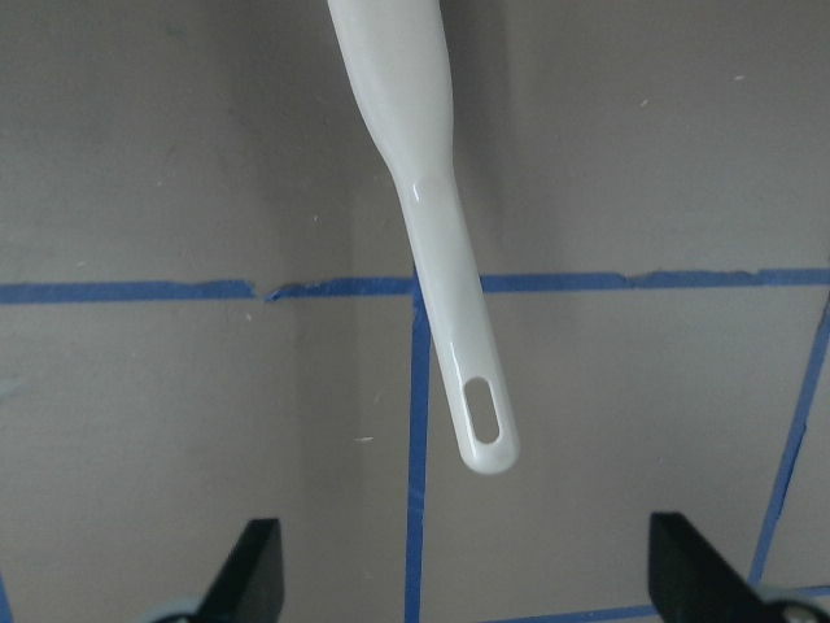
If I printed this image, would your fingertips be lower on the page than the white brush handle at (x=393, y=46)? yes
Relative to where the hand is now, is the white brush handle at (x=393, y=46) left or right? left
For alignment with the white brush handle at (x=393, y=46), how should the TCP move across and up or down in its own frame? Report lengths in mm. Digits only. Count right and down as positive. [-21, -149]
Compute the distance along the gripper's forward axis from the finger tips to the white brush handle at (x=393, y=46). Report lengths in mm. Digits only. 70
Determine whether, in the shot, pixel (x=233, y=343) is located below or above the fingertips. above
